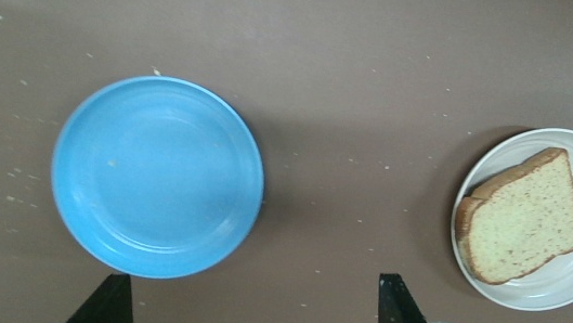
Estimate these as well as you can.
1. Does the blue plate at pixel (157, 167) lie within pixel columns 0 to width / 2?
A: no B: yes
B
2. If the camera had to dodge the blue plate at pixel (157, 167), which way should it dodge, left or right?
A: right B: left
A
